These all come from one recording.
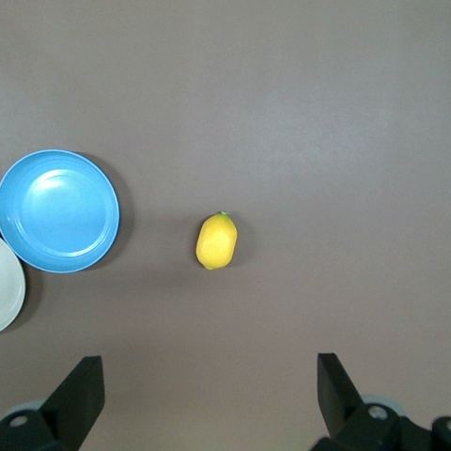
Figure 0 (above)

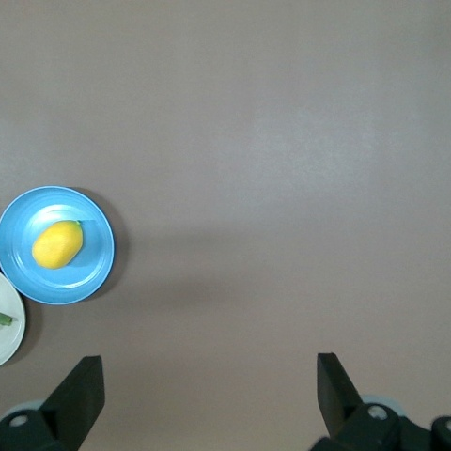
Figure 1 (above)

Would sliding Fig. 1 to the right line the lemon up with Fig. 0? yes
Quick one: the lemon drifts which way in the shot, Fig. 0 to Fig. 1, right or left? left
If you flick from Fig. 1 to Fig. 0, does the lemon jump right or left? right
